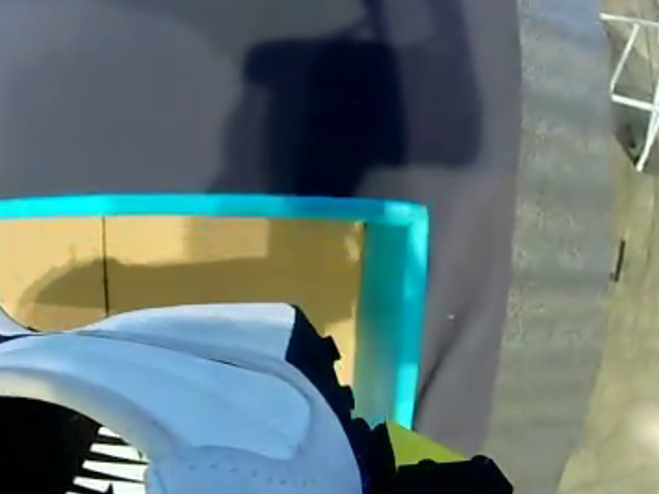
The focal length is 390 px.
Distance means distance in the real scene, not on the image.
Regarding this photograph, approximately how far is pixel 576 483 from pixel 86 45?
1.955m

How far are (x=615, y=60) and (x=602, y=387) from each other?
3.996 ft

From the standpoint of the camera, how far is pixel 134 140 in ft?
0.919

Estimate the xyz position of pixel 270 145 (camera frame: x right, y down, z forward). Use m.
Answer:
(-0.045, -0.076, 0.285)

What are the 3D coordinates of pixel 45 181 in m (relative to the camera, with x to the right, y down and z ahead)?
(-0.253, -0.063, 0.280)

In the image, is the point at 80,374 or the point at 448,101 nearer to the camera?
the point at 80,374

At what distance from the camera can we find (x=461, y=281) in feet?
0.978

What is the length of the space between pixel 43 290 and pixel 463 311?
14.41 inches

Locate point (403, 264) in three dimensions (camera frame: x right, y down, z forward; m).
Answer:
(0.031, 0.007, 0.161)

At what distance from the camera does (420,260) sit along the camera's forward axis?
15.4cm

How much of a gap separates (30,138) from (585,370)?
22.57 inches

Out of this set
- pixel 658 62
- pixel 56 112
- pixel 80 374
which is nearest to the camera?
pixel 80 374

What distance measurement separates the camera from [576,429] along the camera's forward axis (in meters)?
0.316

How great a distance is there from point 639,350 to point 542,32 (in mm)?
1450

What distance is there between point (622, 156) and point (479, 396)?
125.1 centimetres

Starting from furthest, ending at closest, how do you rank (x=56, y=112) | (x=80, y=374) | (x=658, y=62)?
(x=658, y=62) → (x=56, y=112) → (x=80, y=374)

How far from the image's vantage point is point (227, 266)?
28.7 cm

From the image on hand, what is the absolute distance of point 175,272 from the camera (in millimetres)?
287

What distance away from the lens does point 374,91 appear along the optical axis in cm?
28.3

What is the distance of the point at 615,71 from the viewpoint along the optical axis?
1.015m

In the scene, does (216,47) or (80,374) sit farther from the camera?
(216,47)

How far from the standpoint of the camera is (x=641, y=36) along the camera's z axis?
1009 mm
